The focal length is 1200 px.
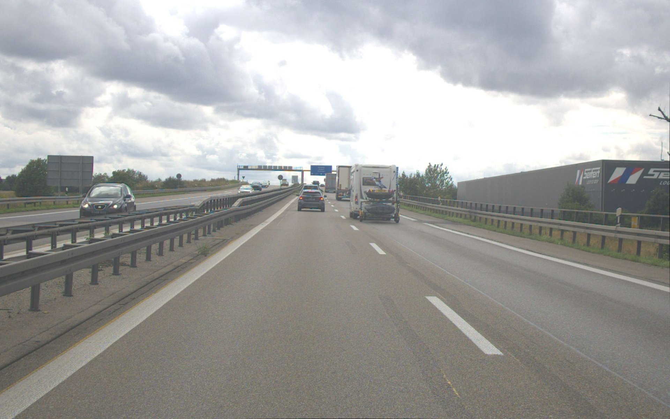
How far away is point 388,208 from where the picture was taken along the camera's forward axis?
5565 cm

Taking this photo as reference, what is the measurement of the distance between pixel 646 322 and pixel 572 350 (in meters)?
2.85

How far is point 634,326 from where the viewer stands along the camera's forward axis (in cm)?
1370

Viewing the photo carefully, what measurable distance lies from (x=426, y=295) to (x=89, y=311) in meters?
5.09

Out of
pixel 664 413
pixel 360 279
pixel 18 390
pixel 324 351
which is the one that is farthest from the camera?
pixel 360 279

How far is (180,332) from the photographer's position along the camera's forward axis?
498 inches

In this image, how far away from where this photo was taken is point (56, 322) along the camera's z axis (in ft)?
44.3

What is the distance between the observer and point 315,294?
56.7 ft

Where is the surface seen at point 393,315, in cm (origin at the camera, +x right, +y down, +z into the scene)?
(73, 133, 1455)

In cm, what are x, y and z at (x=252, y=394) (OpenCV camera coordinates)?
(-59, 139, 887)

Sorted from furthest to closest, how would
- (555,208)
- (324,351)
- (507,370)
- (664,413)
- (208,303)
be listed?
(555,208), (208,303), (324,351), (507,370), (664,413)

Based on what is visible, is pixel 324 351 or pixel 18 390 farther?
pixel 324 351

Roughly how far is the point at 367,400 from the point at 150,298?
27.0 ft

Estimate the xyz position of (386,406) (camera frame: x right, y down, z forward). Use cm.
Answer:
(38, 141, 844)

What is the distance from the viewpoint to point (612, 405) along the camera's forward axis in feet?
28.0

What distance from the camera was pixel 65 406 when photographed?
8316mm

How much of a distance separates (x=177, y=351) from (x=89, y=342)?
1.08m

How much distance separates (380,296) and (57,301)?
14.7 feet

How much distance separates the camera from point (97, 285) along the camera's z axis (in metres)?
18.3

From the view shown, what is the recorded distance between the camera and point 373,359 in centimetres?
1082

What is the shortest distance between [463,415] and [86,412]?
255 centimetres

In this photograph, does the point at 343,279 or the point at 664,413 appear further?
the point at 343,279

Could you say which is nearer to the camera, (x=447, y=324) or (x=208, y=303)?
(x=447, y=324)
